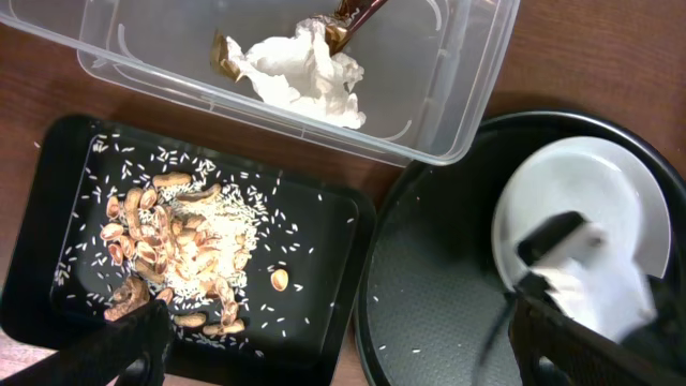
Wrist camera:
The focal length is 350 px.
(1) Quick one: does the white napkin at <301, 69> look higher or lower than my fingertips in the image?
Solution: Higher.
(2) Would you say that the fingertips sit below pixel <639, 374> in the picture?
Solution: No.
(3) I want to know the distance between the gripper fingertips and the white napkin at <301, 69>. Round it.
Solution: About 9 inches.
